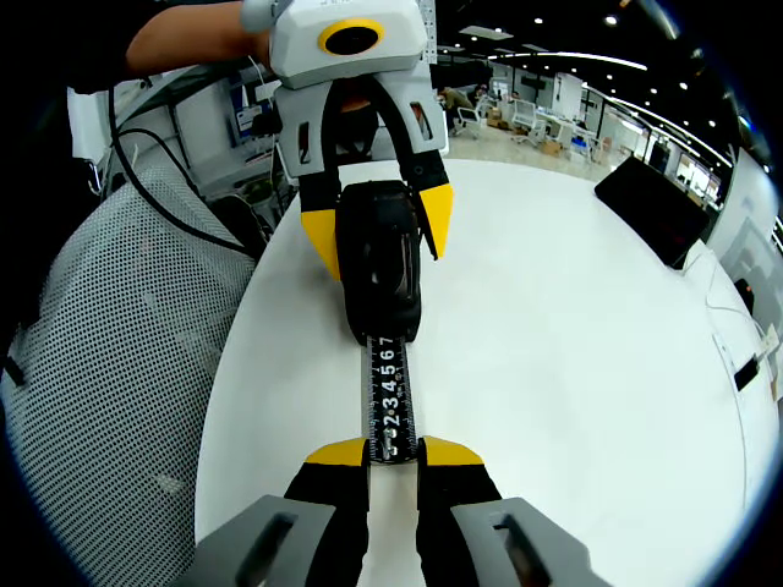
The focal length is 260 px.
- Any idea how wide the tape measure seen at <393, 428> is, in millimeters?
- Roughly 22 millimeters.
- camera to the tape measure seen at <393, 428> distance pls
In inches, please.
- Roughly 5 inches.
